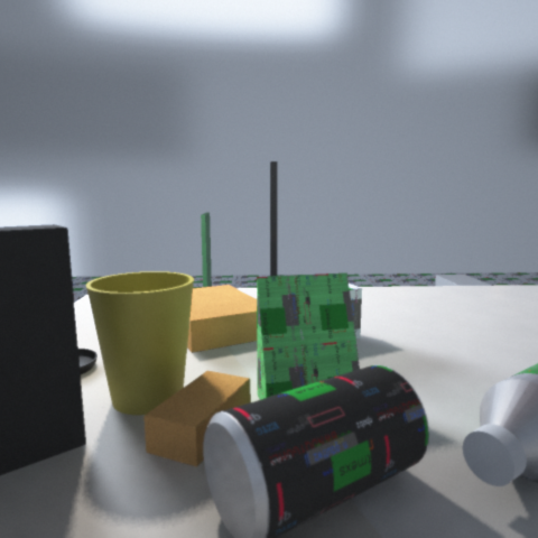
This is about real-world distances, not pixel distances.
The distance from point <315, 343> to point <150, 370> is 134 millimetres.
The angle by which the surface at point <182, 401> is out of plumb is 90°.
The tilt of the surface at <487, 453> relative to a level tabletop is 90°.
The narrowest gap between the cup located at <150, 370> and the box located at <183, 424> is 18 millimetres.
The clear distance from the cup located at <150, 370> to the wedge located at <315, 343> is 53 millimetres.
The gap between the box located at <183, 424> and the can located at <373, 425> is 29 millimetres.
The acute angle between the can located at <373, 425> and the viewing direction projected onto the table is 58°.
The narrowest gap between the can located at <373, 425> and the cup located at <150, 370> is 107 millimetres.
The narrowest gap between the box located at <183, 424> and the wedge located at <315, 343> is 11 millimetres.
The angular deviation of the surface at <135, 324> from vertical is 7°.
